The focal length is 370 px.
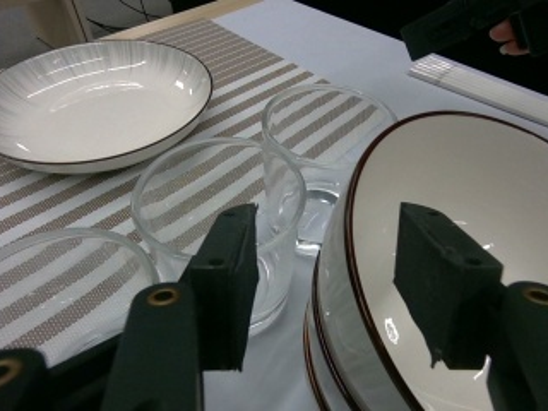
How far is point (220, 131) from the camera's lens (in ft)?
1.07

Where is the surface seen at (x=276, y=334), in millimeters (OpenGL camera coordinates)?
(2, -72, -205)

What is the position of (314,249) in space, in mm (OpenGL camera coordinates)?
(26, -28, -235)

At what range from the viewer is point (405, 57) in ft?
1.42

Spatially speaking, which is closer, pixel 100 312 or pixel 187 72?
pixel 100 312

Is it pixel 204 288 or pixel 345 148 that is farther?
pixel 345 148

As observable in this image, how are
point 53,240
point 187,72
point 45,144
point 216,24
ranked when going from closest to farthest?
point 53,240 < point 45,144 < point 187,72 < point 216,24

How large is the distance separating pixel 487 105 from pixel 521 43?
0.13 meters

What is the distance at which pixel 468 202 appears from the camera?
0.568ft

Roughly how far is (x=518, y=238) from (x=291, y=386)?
13.3 centimetres

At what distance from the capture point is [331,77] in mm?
393

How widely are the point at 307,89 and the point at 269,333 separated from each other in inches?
10.01

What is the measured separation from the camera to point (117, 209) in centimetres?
26.7

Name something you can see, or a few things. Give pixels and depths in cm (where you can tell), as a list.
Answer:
- brown-and-white striped woven placemat (12, 197): 27.4 cm
- nearby glass (214, 209)

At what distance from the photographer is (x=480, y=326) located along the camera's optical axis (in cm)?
7.1

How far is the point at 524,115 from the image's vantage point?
349mm

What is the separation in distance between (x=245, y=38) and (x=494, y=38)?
28.9 cm

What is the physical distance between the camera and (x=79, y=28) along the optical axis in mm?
1554
